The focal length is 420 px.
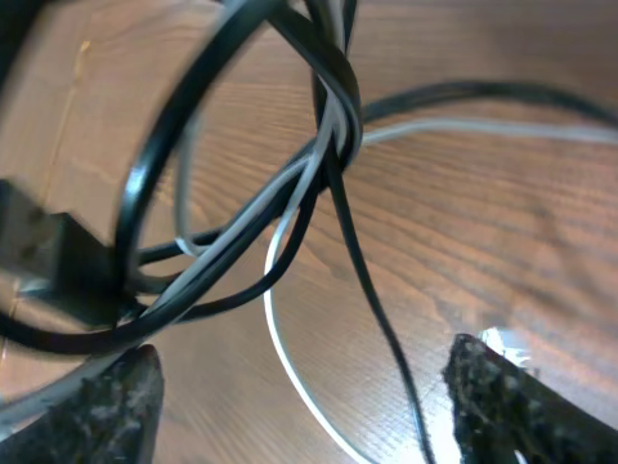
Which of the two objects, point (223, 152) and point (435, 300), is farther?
point (223, 152)

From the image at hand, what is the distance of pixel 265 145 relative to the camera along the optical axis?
37.3 centimetres

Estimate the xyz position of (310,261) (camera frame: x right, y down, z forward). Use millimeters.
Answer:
(1, 22, 319)

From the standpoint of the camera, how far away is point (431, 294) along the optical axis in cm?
25.4

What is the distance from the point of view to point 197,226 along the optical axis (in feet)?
1.384

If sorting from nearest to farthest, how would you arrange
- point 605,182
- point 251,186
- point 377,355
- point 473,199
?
1. point 605,182
2. point 473,199
3. point 377,355
4. point 251,186

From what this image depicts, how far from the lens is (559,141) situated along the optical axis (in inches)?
8.78

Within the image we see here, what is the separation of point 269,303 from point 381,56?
0.680 ft

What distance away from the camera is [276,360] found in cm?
32.5

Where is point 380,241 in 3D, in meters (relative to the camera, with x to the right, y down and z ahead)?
(0.048, 0.006, 0.283)

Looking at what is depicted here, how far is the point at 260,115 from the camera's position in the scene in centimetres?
38.5

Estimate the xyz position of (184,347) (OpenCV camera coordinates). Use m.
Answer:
(-0.121, 0.112, 0.403)

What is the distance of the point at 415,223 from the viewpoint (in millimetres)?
268

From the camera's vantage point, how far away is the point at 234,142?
1.325ft

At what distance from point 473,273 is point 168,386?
31.8cm

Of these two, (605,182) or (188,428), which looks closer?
(605,182)

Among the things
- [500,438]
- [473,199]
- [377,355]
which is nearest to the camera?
[500,438]

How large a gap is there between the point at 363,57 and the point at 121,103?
0.420m

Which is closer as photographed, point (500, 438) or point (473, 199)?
point (500, 438)

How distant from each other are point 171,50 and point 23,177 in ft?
1.352

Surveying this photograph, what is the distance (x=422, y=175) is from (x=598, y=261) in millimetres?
106

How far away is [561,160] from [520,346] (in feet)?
0.324

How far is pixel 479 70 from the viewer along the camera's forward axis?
0.843ft
